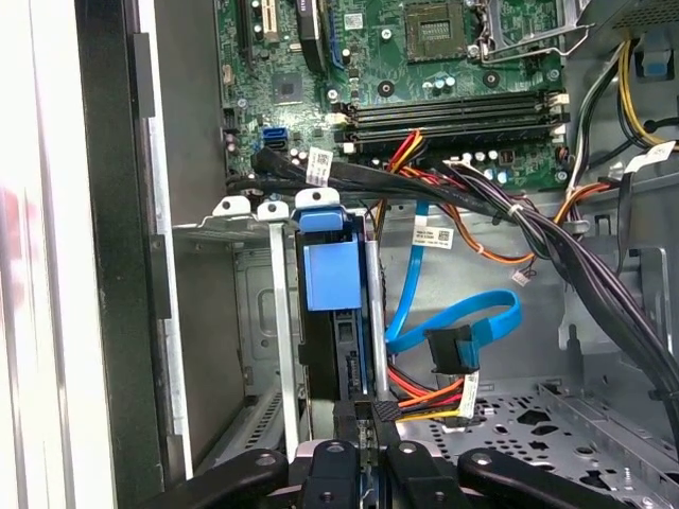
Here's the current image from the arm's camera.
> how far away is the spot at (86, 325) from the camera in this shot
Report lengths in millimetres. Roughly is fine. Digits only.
336
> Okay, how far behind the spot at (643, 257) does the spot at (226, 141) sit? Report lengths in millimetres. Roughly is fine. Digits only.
72
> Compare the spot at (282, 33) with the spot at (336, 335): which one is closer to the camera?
spot at (336, 335)
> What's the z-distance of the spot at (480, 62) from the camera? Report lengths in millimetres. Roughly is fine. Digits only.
298
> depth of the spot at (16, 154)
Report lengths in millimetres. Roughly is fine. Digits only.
338
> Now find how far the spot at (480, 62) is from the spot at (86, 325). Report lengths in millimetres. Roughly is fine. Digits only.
363
